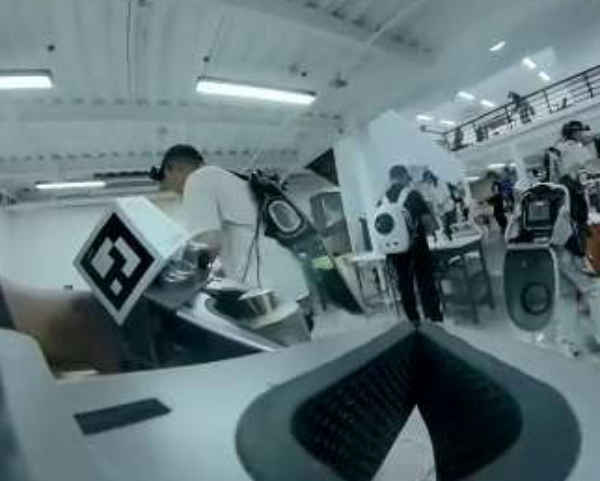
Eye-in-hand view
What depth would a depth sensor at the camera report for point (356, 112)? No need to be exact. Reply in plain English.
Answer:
It's about 3.9 metres away.
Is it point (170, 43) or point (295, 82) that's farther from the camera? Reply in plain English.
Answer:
I'd go with point (295, 82).
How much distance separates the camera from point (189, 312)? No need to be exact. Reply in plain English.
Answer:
Estimated at 0.2 metres.
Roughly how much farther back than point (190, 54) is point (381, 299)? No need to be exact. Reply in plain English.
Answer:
Around 1.5 metres deeper.
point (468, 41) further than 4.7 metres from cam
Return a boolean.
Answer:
False
